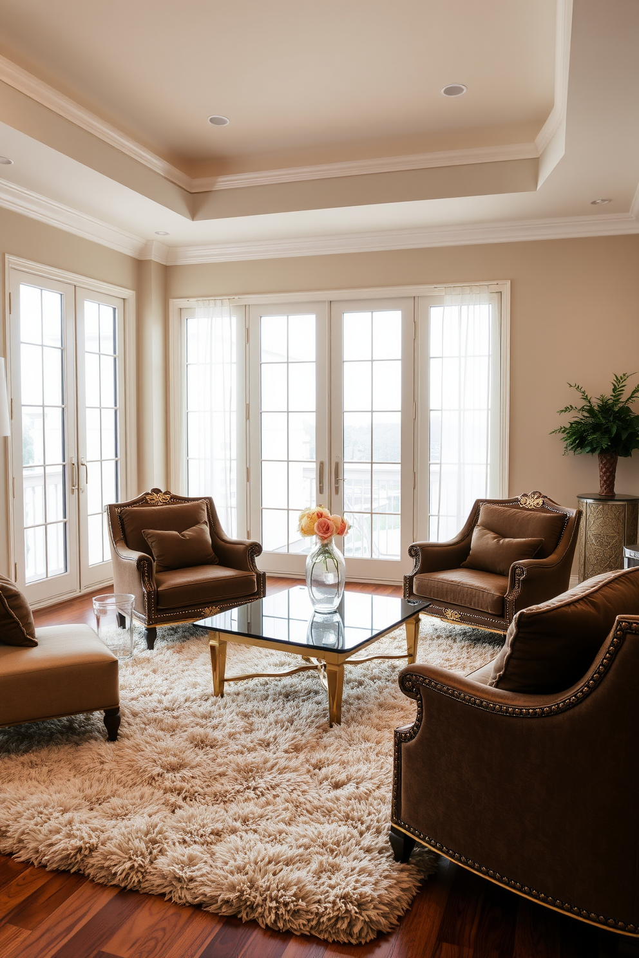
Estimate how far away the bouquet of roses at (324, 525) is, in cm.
336.1
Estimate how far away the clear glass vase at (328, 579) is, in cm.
339.1
